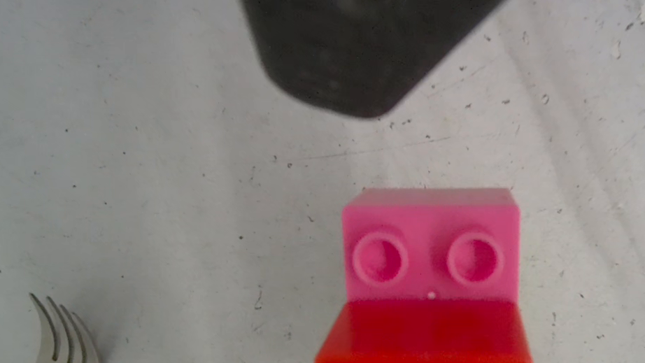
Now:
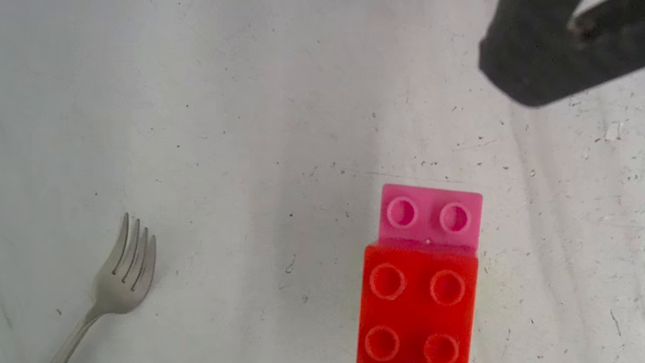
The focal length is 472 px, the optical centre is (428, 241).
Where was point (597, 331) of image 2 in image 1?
out of view
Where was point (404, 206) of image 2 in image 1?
moved
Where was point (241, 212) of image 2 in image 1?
[178, 249]
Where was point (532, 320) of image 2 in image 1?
[580, 294]
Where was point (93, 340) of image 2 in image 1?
out of view
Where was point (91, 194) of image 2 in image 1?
out of view
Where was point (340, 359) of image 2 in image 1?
out of view
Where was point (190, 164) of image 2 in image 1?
[97, 205]
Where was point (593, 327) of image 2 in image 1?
out of view
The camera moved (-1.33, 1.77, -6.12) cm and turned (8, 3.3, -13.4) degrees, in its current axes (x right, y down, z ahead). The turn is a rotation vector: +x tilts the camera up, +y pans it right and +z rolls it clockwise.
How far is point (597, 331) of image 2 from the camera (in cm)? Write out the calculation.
In image 1: out of view, so can't triangulate
Depth ≈ 23.6 cm
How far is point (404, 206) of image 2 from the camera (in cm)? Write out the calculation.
In image 1: it moved, so can't triangulate
Depth ≈ 13.8 cm
